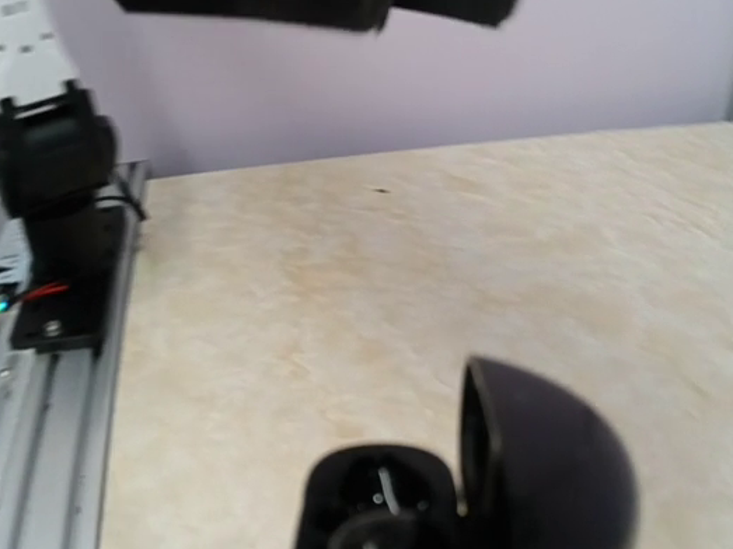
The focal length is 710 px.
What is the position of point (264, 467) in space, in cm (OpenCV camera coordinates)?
(-5.6, 10.7, 38.7)

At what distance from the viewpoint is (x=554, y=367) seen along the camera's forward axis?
44.9 cm

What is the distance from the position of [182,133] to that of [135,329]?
31.4cm

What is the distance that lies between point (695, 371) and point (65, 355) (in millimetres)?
424

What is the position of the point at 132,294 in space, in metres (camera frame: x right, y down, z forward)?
(-0.179, 0.016, 0.533)

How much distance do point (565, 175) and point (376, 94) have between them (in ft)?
0.729

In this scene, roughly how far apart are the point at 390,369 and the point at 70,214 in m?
0.260

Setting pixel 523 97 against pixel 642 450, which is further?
pixel 523 97

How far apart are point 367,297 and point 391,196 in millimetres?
162

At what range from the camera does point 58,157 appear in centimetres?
45.7

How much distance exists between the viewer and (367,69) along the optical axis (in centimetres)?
74.3

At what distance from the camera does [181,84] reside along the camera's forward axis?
715 millimetres

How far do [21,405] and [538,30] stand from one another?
635 millimetres

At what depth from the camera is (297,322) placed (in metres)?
0.498

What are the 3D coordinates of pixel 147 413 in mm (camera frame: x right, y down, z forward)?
(-134, 86, 424)

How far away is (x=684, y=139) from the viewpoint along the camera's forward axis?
0.762 m

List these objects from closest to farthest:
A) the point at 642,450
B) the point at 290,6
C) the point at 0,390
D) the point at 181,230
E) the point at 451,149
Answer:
1. the point at 290,6
2. the point at 642,450
3. the point at 0,390
4. the point at 181,230
5. the point at 451,149

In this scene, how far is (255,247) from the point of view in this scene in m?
0.586

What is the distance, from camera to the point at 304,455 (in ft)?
1.288

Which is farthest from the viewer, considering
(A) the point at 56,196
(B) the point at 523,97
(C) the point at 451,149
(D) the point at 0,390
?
(B) the point at 523,97

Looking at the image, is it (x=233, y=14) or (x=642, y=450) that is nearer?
(x=233, y=14)

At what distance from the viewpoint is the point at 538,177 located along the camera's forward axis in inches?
26.94

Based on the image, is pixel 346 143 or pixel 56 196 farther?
pixel 346 143
